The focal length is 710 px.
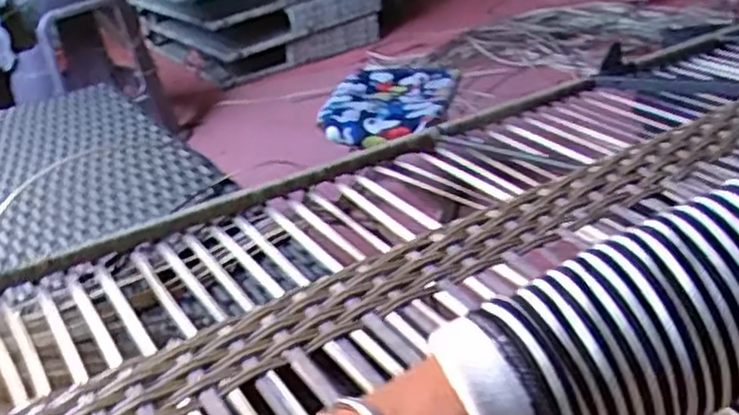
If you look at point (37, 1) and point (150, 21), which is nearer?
point (37, 1)

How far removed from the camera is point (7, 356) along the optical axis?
0.517 meters

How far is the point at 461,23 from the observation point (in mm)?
2573

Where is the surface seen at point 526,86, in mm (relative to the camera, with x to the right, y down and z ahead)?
(449, -347, 2045)

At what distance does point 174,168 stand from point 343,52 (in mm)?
1456

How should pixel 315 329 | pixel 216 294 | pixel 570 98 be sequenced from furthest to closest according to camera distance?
1. pixel 570 98
2. pixel 216 294
3. pixel 315 329

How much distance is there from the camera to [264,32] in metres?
2.101

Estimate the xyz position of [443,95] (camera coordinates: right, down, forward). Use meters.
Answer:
(0.140, -0.213, 1.353)

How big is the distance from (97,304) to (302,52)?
65.64 inches

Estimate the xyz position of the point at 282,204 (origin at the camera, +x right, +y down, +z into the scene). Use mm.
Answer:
(-88, -3, 722)

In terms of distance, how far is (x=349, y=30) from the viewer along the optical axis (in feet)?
7.230

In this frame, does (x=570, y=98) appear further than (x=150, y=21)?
No

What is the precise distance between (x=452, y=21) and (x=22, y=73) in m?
1.362

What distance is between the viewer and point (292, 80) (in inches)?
82.78

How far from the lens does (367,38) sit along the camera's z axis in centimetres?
223.4

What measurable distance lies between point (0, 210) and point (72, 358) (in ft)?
1.088

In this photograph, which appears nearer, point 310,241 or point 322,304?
point 322,304

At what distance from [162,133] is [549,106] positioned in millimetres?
492

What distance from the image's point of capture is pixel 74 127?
970mm

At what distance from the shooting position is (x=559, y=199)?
1.769 ft

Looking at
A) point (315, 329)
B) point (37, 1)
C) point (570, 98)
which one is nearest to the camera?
point (315, 329)

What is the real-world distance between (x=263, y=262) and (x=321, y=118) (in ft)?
2.354

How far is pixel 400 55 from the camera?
87.13 inches
